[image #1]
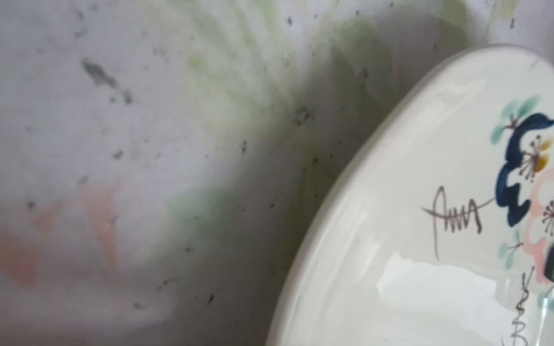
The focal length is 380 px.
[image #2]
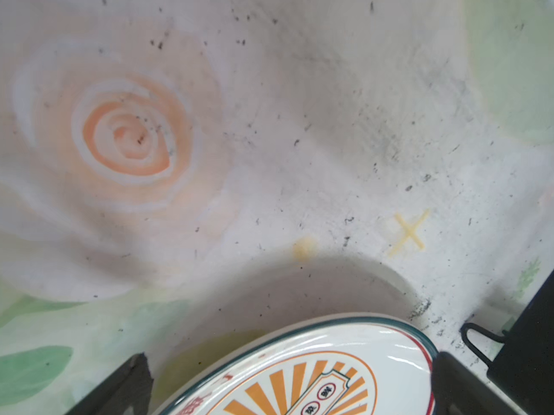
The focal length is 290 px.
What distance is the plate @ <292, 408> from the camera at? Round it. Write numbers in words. Sixteen centimetres.
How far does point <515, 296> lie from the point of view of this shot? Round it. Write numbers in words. Twenty-two centimetres.
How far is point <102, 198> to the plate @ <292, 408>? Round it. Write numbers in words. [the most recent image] Fourteen centimetres.
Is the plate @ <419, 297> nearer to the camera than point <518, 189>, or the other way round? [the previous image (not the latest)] The plate @ <419, 297>.
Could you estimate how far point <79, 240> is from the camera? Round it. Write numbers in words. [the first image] Seven centimetres.
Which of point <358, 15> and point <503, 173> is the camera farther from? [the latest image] Point <503, 173>.
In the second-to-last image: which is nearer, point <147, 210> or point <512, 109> Point <147, 210>.
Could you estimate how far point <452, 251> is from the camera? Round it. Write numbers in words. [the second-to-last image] Fourteen centimetres.
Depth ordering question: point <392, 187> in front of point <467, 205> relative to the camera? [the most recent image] Yes.
